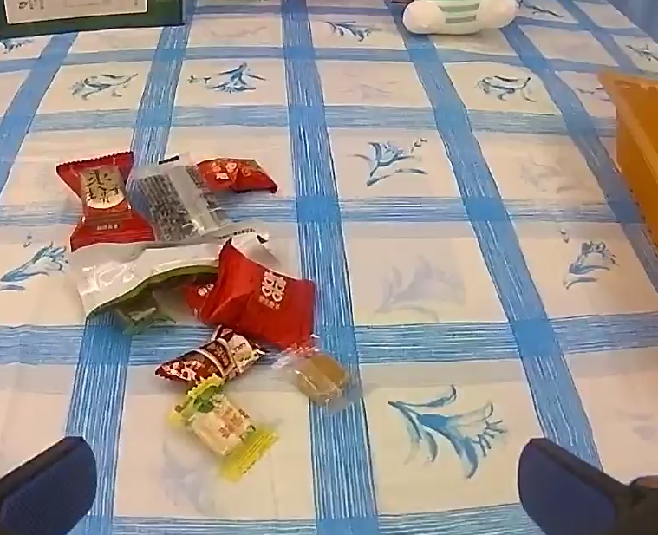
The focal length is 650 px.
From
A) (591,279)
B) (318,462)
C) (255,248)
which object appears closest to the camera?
(318,462)

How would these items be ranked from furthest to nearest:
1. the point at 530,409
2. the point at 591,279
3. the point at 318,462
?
the point at 591,279 > the point at 530,409 > the point at 318,462

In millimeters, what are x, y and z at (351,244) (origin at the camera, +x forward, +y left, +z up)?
(404, -14, 14)

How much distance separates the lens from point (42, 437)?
11.45 inches

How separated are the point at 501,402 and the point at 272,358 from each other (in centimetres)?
12.2

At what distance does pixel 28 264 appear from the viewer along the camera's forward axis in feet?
1.223

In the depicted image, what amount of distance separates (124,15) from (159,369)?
17.10 inches

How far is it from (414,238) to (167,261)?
6.21 inches

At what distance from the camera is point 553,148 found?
49.9 centimetres

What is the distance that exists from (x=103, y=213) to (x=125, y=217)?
1.4 cm

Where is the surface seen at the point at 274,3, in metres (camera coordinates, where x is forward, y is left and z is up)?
(0.669, 0.058, 0.290)

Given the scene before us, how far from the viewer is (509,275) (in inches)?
15.53

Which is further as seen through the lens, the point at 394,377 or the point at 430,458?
the point at 394,377

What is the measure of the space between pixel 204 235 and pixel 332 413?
0.420ft

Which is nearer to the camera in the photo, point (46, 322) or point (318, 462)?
point (318, 462)

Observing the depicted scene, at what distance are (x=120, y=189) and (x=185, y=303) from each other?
9.3cm

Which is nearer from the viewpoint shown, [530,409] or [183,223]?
[530,409]

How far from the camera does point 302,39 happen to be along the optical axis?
0.603 m

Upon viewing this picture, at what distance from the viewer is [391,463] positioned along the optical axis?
0.298 metres

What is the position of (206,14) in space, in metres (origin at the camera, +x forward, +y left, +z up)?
(0.641, 0.127, 0.267)

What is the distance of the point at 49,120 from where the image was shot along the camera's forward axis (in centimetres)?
48.3

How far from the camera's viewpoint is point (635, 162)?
17.17 inches

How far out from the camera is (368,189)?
1.457 ft
